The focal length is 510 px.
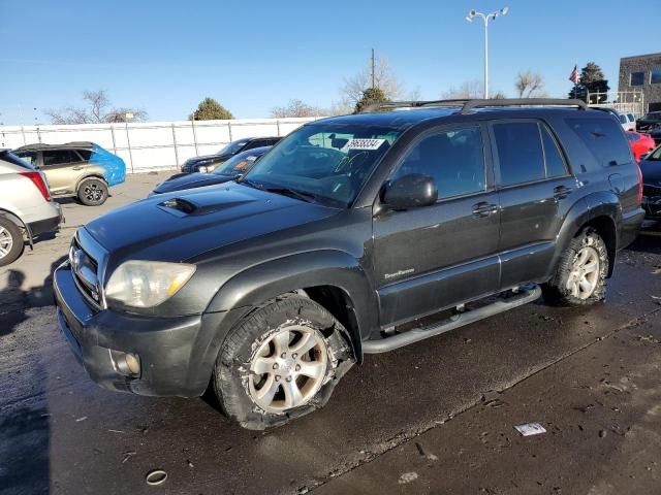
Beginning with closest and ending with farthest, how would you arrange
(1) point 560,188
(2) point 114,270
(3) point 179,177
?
(2) point 114,270, (1) point 560,188, (3) point 179,177

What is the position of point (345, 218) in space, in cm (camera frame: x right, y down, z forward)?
(9, -18, 304)

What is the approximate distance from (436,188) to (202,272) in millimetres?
1608

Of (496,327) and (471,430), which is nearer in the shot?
(471,430)

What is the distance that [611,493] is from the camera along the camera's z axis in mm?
2422

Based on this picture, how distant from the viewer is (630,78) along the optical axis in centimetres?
6053

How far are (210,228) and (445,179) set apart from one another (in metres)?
1.67

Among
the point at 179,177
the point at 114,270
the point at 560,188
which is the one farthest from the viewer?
the point at 179,177

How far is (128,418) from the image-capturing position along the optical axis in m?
3.17

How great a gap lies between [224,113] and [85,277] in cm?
3873

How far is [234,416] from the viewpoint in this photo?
112 inches

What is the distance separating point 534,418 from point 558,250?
5.56ft

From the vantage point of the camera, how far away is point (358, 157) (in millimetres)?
3447

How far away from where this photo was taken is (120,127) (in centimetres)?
2605

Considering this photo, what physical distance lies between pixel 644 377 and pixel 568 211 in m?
1.41

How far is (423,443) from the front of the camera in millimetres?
2840

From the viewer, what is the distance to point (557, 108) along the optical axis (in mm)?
4480

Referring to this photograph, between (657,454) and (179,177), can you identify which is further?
(179,177)

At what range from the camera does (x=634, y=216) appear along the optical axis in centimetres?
500

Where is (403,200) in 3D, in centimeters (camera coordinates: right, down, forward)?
(44, -28, 308)

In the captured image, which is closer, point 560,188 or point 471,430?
point 471,430

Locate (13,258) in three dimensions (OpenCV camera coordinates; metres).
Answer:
(-4.53, 0.16, 7.27)

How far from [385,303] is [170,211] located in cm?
148
